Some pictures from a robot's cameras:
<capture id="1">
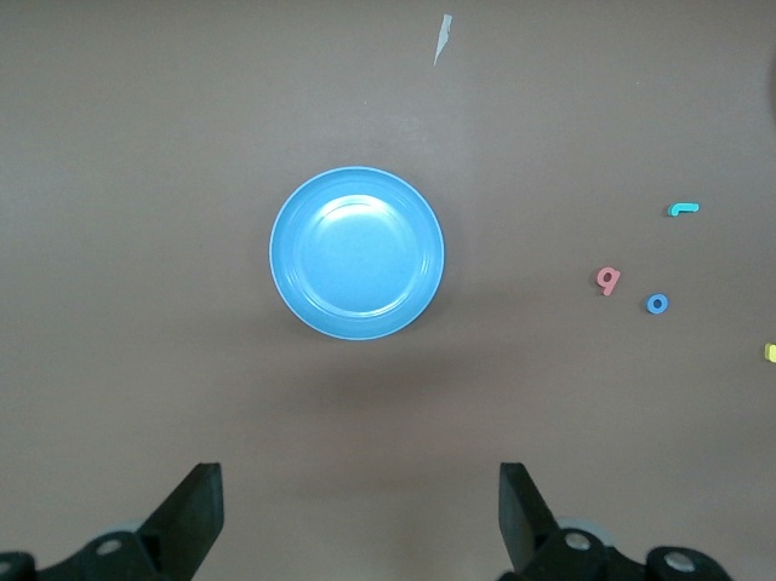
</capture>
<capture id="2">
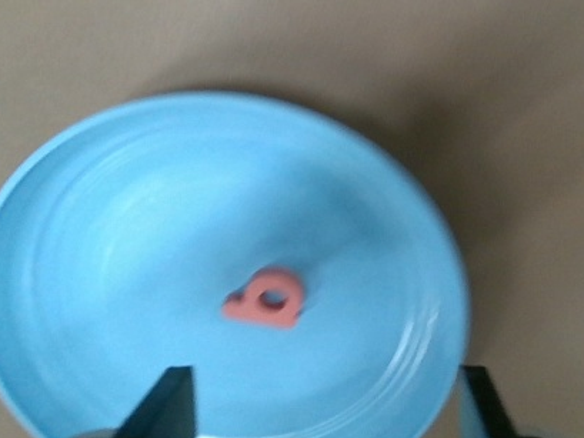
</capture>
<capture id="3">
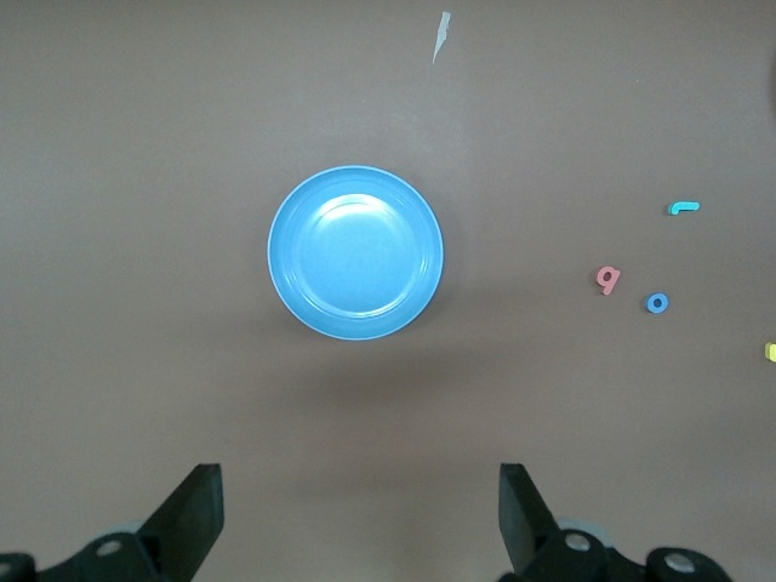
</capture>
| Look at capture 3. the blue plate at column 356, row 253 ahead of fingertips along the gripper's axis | 39.1 centimeters |
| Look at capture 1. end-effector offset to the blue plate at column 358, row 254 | 2.9 centimeters left / 7.7 centimeters up / 39.4 centimeters forward |
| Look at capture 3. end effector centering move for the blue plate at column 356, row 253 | 3.1 centimeters left / 7.9 centimeters up |
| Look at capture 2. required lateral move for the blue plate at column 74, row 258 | left |
